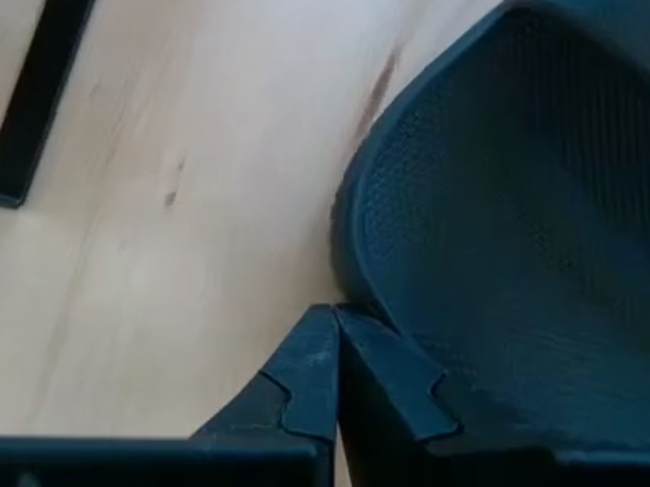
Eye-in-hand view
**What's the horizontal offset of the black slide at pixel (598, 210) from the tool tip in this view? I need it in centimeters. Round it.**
6 centimeters right

